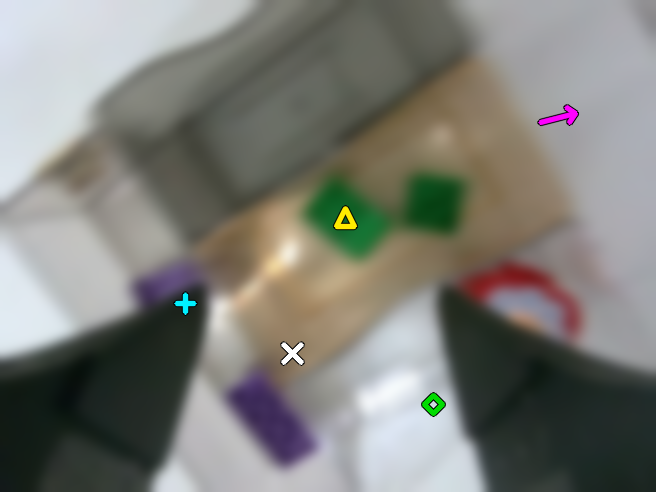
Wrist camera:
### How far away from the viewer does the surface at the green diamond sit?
Approx. 264 mm

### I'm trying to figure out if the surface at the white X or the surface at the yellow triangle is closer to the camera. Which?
The surface at the yellow triangle

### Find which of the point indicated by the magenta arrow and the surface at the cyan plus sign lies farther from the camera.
The point indicated by the magenta arrow

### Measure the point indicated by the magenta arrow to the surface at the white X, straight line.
Approx. 225 mm

